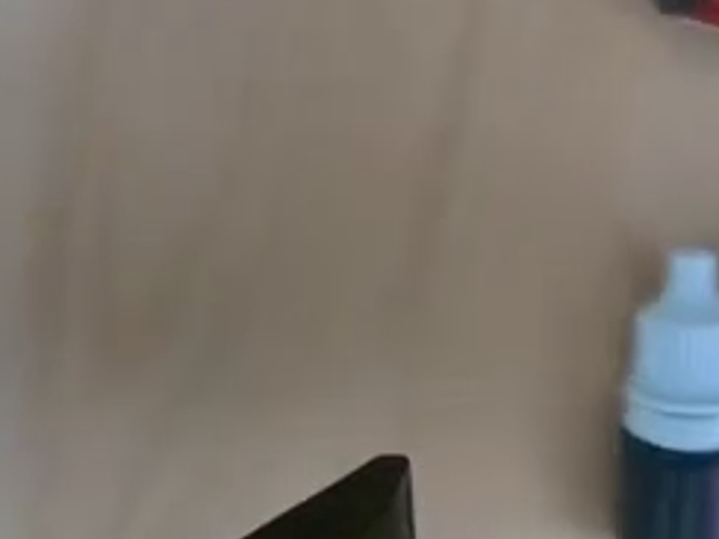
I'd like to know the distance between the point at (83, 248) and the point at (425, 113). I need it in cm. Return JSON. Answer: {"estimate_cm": 4.4}
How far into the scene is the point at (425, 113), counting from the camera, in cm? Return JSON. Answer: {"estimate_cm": 12.4}
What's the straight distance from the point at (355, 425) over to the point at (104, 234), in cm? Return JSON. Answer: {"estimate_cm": 4.0}
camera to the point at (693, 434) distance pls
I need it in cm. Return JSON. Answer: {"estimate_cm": 12.1}
